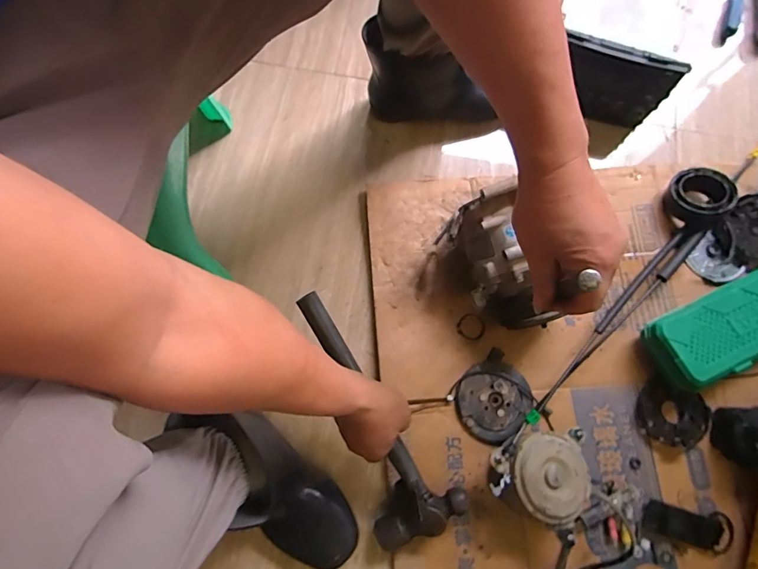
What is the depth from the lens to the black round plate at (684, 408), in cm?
61.7
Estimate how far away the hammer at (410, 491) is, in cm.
52.2
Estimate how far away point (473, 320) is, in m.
0.642
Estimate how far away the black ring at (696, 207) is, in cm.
66.9
